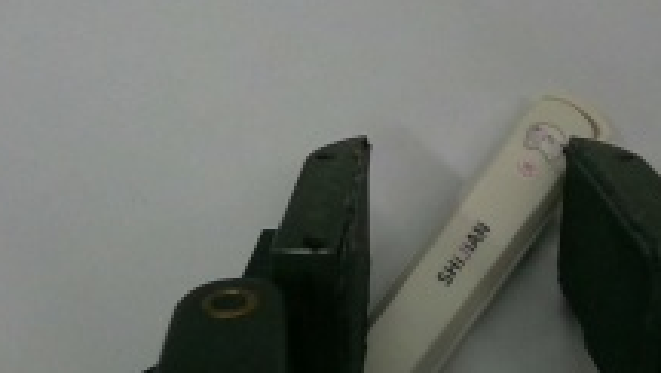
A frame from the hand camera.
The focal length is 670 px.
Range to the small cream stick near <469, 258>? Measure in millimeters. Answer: The small cream stick near <469, 258> sits about 103 mm away.
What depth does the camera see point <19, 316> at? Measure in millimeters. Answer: It's roughly 114 mm from the lens.
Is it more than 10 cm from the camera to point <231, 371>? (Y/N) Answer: N.
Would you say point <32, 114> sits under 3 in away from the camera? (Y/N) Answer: N.
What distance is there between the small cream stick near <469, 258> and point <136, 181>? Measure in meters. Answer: The distance is about 0.059 m.
